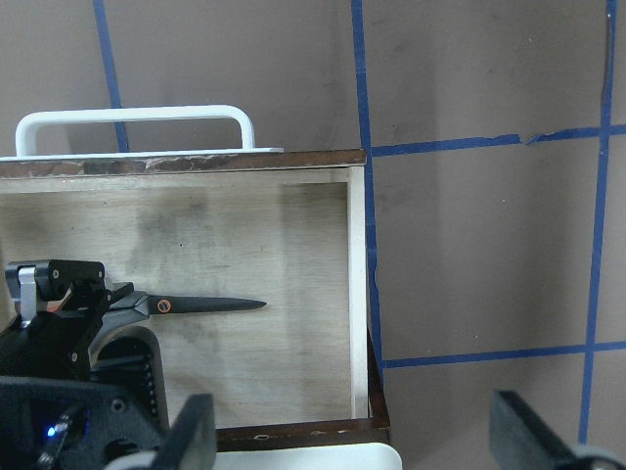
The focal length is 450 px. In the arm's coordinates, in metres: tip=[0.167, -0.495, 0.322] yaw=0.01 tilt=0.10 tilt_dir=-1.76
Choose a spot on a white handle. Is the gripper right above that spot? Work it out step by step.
White handle: pixel (26, 129)
Where the gripper would land: (335, 258)
Error right in the image ~ -0.218 m
Error up in the image ~ 0.102 m
Image right, in the arm's axes = (cos(yaw), sin(yaw)) = (cos(0.01), sin(0.01)) = (1.000, 0.010)
Image up, in the arm's axes = (-sin(yaw), cos(yaw)) = (-0.010, 1.000)
Move = error right * image right + error up * image up = -0.218 * (1.000, 0.010) + 0.102 * (-0.010, 1.000) = (-0.219, 0.100) m
Goal = tip + move = (0.167, -0.495) + (-0.219, 0.100) = (-0.052, -0.395) m
Distance to move = sqrt((-0.219)**2 + 0.100**2) = 0.241 m
Lined up (within 0.02 m)? 0.241 >= 0.02, so no
